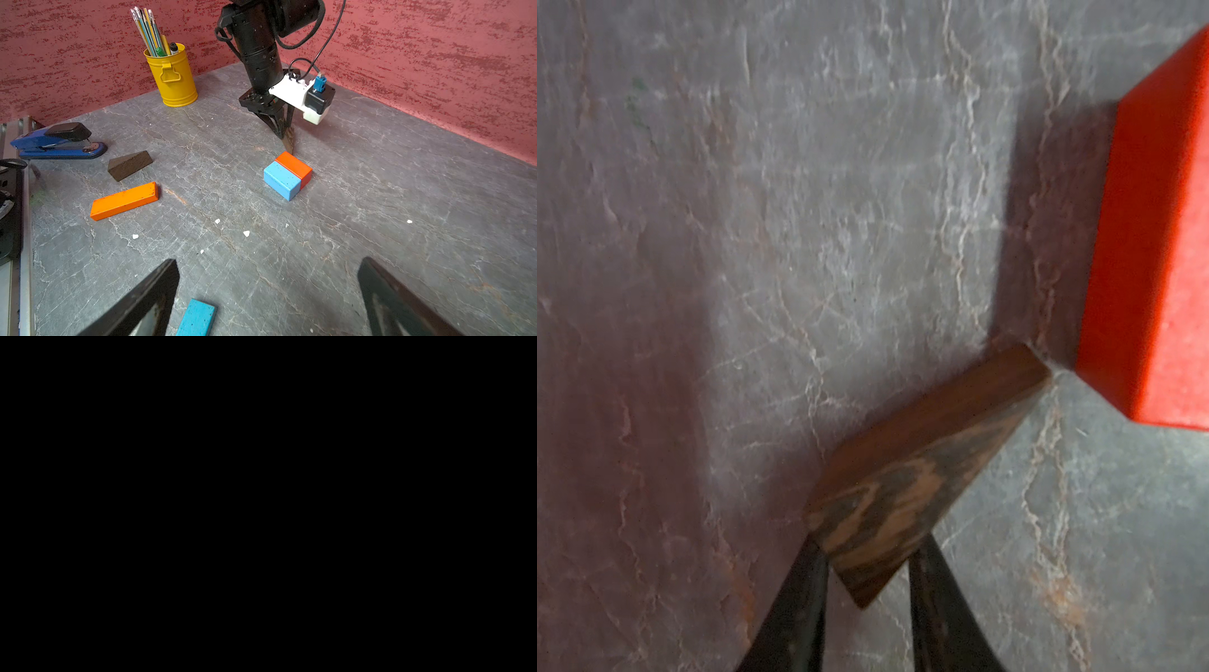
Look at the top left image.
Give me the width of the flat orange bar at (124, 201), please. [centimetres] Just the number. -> 3.1
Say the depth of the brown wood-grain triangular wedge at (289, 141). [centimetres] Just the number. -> 37.7
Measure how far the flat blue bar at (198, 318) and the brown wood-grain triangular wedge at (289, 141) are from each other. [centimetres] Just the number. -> 28.9
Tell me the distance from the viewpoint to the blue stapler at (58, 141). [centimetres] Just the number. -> 35.4
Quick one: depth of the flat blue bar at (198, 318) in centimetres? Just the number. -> 19.7
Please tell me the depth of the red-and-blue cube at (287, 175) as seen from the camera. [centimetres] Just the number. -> 30.2
